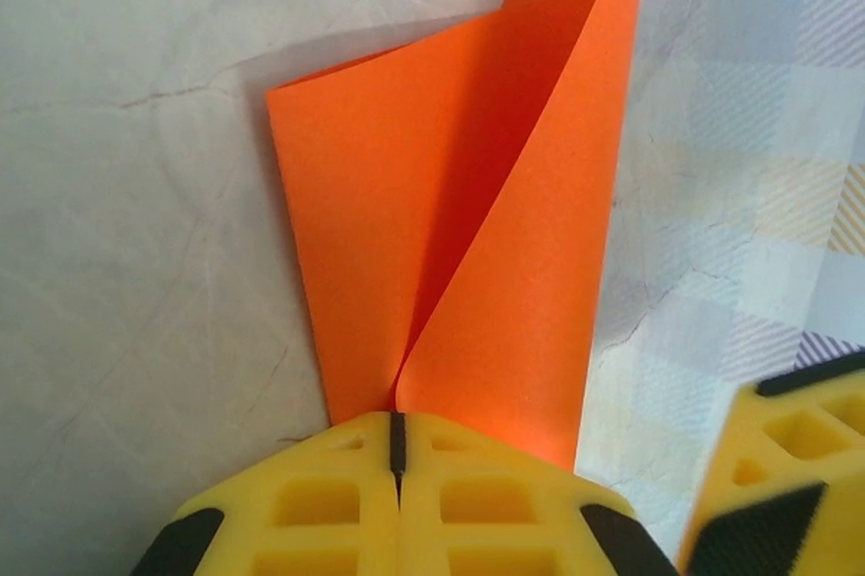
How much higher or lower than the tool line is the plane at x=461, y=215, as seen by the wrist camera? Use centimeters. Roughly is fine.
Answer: up by 4 cm
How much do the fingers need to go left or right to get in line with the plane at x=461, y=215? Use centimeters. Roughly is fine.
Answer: right by 1 cm
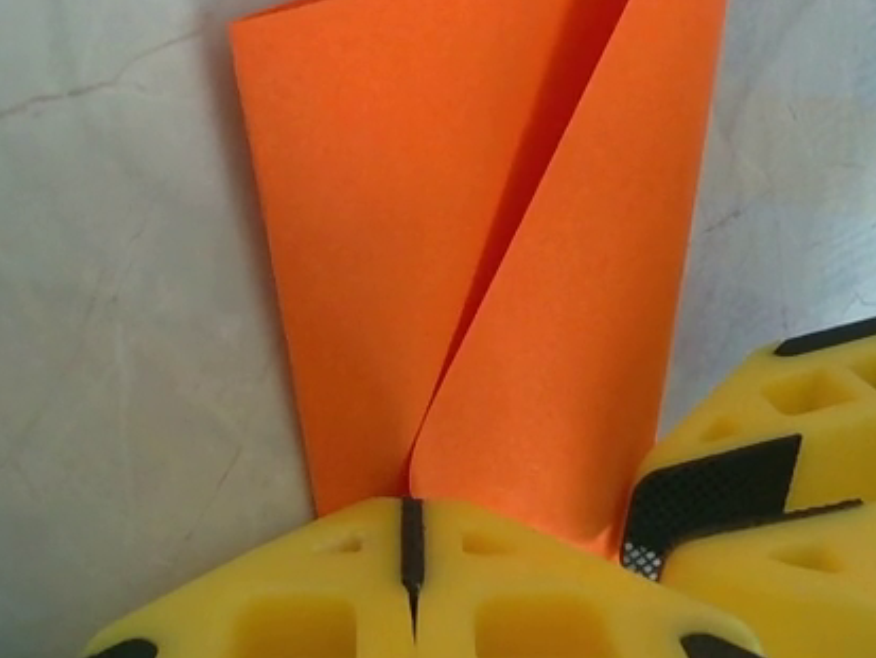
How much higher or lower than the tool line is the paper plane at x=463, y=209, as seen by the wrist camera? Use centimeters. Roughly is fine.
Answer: up by 4 cm
